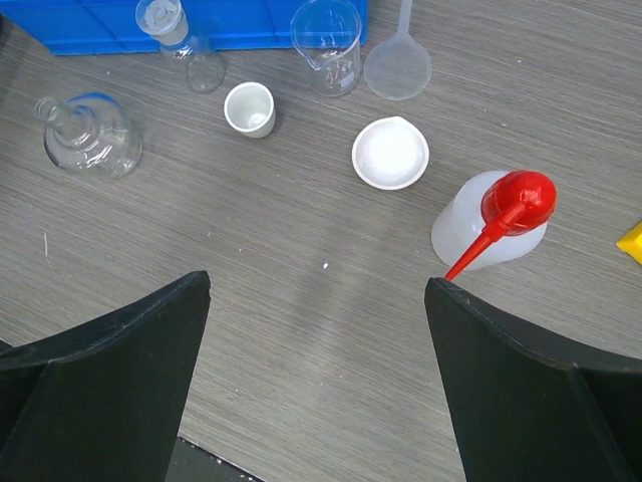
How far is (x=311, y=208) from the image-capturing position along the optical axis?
362mm

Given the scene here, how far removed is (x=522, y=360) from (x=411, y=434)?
28.4cm

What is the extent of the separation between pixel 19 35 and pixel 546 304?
0.598 m

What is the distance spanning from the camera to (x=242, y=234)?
366 millimetres

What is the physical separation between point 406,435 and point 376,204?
19.8cm

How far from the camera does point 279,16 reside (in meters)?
0.350

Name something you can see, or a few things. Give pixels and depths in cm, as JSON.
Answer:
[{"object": "dish", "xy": [390, 153], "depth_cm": 34.9}, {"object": "bottle", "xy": [492, 226], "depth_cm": 20.4}, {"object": "bench", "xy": [251, 231], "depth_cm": 36.5}]

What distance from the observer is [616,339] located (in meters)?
0.318

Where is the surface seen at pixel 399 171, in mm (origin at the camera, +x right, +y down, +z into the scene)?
(68, -61, 347)

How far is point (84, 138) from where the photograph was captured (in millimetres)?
332

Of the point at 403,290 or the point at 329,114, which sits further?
the point at 329,114

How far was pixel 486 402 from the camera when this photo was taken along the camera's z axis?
0.314ft

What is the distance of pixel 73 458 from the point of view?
7.3cm

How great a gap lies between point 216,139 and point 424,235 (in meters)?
0.219

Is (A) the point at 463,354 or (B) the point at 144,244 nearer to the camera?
(A) the point at 463,354

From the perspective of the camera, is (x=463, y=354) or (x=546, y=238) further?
(x=546, y=238)

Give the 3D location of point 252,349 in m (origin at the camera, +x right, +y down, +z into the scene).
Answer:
(-0.063, 0.097, 0.349)

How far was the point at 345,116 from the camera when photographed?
37.2 cm
